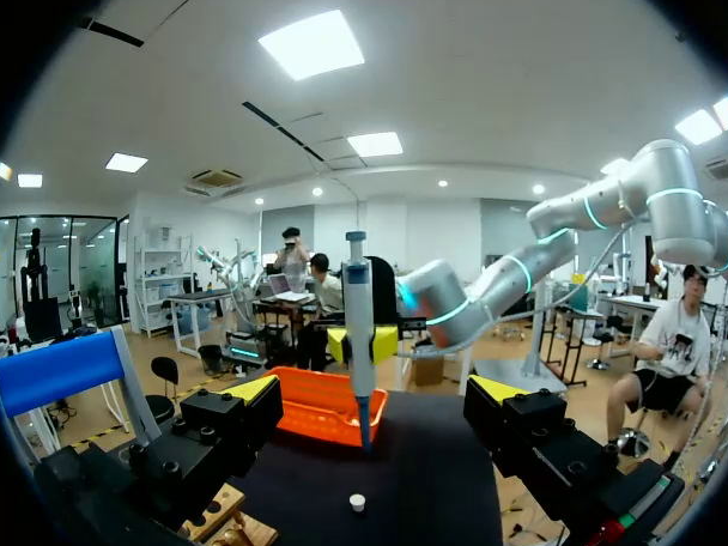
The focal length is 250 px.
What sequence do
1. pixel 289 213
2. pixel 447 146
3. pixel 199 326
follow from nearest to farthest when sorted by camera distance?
pixel 447 146 < pixel 199 326 < pixel 289 213

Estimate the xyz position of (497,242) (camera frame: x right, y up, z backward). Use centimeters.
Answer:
(280.7, 67.3, -482.5)

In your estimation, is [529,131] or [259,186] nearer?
[529,131]

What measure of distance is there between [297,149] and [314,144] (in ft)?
0.880

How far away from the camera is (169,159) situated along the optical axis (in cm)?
241.6

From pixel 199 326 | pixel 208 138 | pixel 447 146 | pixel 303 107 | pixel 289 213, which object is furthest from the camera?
pixel 289 213

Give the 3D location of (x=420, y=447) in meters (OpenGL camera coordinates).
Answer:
(0.111, -0.342, -0.406)

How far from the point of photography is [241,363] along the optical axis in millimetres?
2446

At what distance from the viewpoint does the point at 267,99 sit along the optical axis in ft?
5.887

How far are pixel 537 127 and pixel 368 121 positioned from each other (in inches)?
74.29

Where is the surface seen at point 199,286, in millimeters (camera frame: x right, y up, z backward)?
(-3413, -242, -4472)

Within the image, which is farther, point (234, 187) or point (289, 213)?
point (289, 213)

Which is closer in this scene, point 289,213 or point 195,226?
point 195,226

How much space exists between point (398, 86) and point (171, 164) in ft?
10.148

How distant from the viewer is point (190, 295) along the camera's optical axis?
2.814 metres

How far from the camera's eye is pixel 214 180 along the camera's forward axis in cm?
356.9

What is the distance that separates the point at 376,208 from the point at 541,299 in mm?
3986

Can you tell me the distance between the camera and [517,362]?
7.291ft

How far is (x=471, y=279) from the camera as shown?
195.83 inches

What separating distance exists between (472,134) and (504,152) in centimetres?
70.8

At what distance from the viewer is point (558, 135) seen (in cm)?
198.1

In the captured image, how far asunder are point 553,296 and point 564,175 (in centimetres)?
214.5

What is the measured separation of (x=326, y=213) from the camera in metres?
5.757
